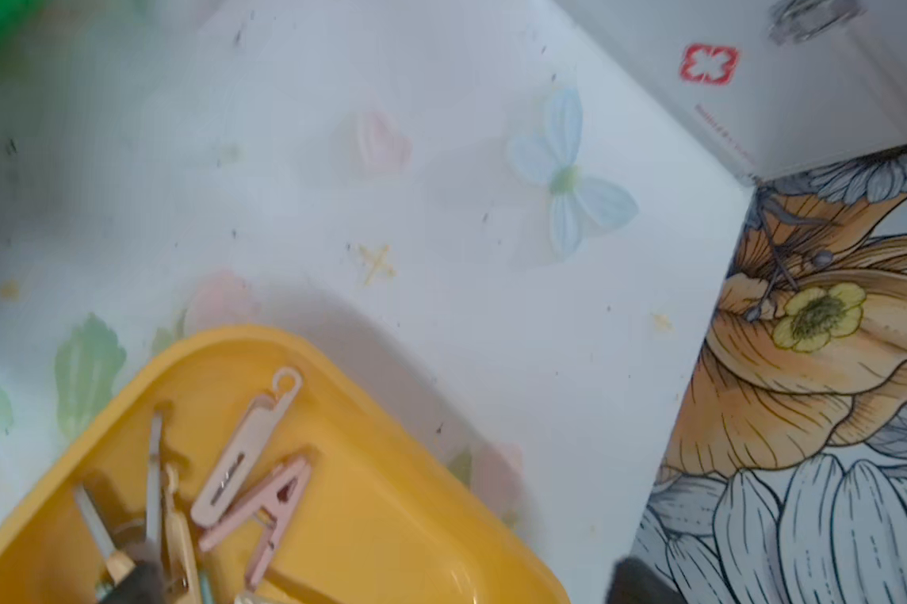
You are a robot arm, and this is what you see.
### What is the lateral distance, with direction, from the gripper tips to the peach clothespin located at x=227, y=477?
Probably 2.9 inches to the left.

### Measured only along the gripper's pointing direction, how far away from the fingertips is the peach clothespin located at x=227, y=477?
I'd say 4.6 inches.

